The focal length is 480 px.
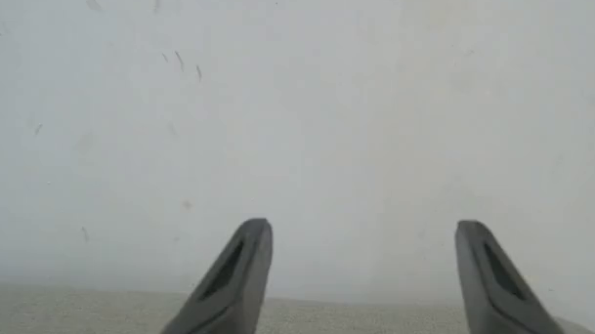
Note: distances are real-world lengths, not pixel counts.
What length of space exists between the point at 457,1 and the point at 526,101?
4.69 inches

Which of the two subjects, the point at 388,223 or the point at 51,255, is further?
the point at 51,255

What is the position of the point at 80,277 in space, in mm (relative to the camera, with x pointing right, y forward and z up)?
(-265, 623, -138)

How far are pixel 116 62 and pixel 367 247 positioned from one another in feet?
1.072

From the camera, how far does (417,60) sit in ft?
1.534

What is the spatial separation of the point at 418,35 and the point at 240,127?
20.3 cm

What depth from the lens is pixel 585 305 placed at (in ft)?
1.731

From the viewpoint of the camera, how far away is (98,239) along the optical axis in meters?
0.599

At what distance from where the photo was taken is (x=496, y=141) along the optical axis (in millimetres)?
480

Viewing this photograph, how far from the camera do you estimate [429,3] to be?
1.474 ft

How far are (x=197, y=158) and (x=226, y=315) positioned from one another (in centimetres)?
46.9

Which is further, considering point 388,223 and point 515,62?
point 388,223

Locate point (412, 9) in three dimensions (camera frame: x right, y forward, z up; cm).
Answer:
(10.9, 45.4, 14.9)

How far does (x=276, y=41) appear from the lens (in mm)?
486

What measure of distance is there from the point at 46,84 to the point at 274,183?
25.1 centimetres

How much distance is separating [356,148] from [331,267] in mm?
151

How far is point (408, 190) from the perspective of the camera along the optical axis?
0.515 meters

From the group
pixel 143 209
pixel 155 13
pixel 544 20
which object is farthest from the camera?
pixel 143 209

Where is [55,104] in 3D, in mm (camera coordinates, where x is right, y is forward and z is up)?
(-250, 546, 64)

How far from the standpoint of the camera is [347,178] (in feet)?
1.711

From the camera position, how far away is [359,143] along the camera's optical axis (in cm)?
50.6

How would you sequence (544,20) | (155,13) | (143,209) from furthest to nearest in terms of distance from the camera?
(143,209) > (155,13) > (544,20)

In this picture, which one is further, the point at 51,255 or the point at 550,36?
the point at 51,255
